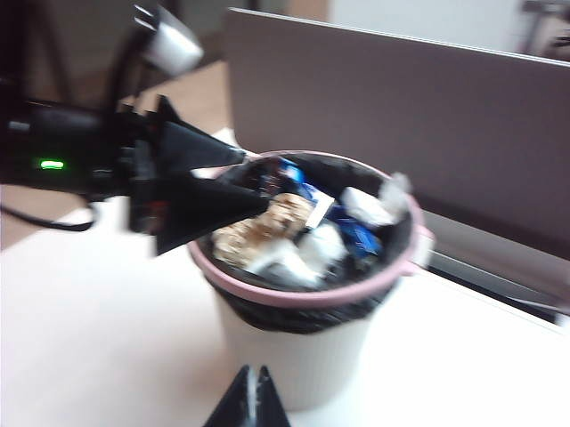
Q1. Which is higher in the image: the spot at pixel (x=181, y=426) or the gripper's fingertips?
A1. The gripper's fingertips

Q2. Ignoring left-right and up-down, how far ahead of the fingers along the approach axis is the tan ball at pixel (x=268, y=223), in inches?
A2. About 10.9 inches

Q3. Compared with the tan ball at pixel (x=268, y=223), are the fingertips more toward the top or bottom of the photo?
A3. Bottom

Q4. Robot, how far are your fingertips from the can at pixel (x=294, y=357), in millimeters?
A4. About 349 millimeters

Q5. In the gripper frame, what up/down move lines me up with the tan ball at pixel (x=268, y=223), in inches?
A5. 5.5 inches down

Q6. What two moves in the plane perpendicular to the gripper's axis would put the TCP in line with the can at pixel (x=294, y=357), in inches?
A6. 0.3 inches right, 10.6 inches down

